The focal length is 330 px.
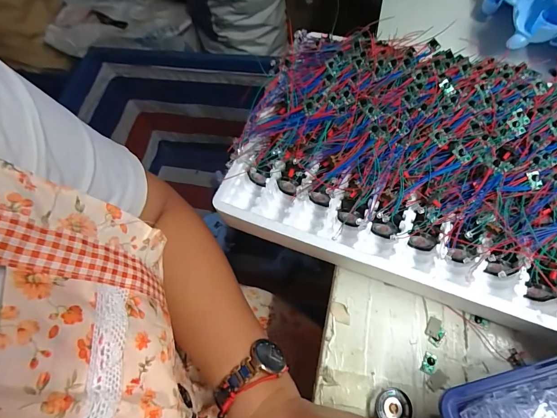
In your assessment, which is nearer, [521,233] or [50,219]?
[50,219]

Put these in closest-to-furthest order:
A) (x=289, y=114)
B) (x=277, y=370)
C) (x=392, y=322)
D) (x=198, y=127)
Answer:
(x=277, y=370), (x=392, y=322), (x=289, y=114), (x=198, y=127)

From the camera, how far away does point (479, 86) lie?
0.289 m

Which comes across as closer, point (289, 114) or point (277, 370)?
point (277, 370)

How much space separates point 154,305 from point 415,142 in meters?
0.245

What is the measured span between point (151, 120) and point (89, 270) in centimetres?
109.2

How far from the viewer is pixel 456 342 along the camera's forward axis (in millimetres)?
261

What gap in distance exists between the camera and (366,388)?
0.256 m

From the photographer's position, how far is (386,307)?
0.925 ft

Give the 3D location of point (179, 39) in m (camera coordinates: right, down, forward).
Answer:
(-0.293, -0.514, 1.041)

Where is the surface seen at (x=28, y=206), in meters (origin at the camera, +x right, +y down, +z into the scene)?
(-0.113, -0.001, 0.162)

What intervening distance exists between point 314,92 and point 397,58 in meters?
0.089

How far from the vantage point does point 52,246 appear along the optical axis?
0.537ft

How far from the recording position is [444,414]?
0.196m

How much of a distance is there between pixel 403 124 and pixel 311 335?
0.272 m

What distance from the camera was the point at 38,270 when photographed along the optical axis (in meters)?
0.157

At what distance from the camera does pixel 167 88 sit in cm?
100.9

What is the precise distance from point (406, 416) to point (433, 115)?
0.256 metres

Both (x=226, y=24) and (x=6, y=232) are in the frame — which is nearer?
(x=6, y=232)

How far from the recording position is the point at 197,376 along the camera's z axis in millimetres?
286

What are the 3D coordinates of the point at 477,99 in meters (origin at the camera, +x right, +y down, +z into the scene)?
(0.185, -0.101, 0.285)

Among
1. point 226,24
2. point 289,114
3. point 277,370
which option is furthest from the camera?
point 226,24

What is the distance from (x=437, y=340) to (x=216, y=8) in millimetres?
1001
